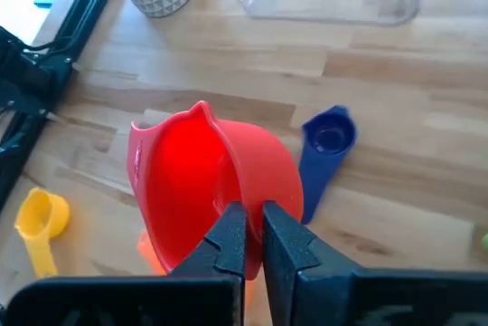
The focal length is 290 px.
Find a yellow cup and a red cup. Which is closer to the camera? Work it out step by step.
Yellow cup: at (42, 221), depth ≈ 44.8 cm
Red cup: at (209, 162), depth ≈ 16.1 cm
Compare the depths: 16.1 < 44.8
Closer to the camera: red cup
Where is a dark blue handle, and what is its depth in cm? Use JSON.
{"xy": [329, 129], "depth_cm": 33.0}
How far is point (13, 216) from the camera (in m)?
0.507
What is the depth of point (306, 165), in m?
0.321
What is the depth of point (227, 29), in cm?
45.3
